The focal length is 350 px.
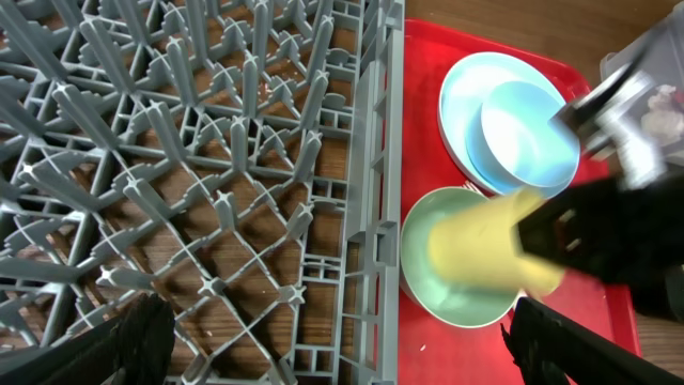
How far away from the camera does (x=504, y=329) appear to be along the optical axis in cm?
33.4

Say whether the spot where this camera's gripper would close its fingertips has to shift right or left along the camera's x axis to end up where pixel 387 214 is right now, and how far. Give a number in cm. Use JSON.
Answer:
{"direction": "right", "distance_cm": 3.1}

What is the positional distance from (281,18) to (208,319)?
0.291 m

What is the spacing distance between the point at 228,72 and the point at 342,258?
0.630 feet

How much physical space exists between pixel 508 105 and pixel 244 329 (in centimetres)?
36.7

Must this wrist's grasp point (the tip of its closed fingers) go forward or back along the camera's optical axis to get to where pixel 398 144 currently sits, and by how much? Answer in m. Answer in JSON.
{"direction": "forward", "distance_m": 0.152}

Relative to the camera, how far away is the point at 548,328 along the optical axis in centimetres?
7.8

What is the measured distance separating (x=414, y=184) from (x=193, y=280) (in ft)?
0.728

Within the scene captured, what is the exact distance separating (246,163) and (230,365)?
160 mm

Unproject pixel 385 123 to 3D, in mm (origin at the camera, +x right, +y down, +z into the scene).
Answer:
(34, -56, 279)

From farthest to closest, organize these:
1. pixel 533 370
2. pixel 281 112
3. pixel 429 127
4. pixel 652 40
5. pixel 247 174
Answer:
1. pixel 652 40
2. pixel 429 127
3. pixel 281 112
4. pixel 247 174
5. pixel 533 370

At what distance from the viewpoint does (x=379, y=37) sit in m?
0.311

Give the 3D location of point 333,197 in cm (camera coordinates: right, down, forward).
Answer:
(-0.8, 0.3, 32.0)

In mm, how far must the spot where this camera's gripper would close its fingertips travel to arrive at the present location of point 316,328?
212

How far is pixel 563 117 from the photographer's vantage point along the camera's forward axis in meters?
0.244

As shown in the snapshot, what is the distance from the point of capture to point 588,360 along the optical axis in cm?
6.6

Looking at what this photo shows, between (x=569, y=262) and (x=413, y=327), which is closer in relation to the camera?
(x=569, y=262)

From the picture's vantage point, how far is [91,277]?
256 mm

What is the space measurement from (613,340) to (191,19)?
512 mm

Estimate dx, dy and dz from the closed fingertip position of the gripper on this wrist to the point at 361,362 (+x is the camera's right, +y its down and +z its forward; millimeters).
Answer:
(14, 80, 138)

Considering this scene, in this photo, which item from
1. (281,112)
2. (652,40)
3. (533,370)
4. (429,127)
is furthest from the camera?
(652,40)

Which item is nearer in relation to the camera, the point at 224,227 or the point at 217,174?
the point at 224,227

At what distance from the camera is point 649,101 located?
422mm

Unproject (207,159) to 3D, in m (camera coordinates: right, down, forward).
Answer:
(-0.115, -0.029, 0.294)

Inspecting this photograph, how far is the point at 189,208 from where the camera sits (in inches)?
11.52

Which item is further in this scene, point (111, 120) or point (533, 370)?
point (111, 120)

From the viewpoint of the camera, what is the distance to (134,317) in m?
0.079
